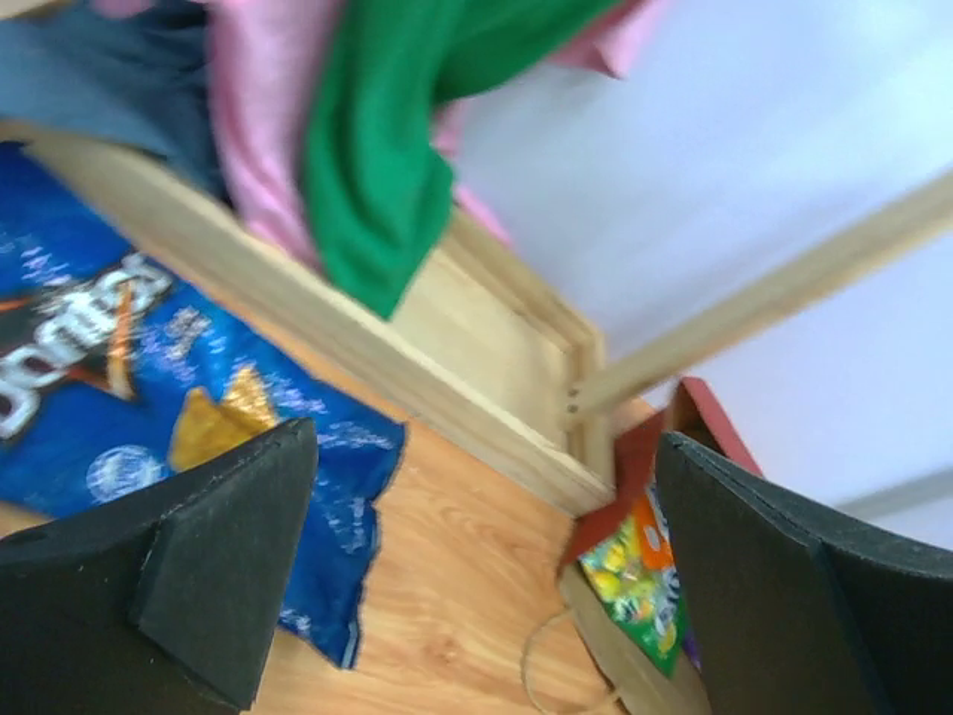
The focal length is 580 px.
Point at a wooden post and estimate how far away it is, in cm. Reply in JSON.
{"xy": [915, 219], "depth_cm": 42.8}
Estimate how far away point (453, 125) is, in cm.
56.0
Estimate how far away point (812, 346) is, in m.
0.740
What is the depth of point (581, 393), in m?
0.615
